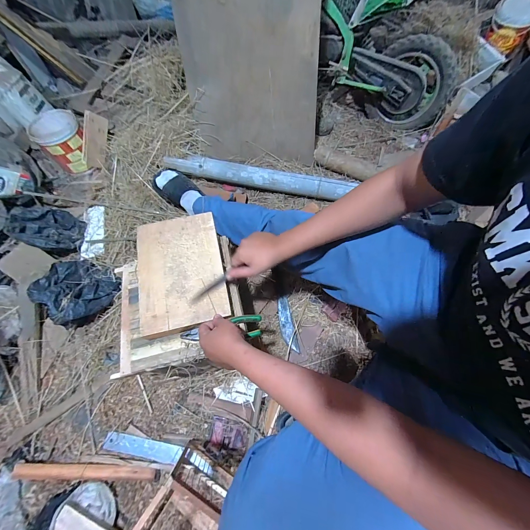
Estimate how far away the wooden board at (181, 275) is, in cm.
57.4
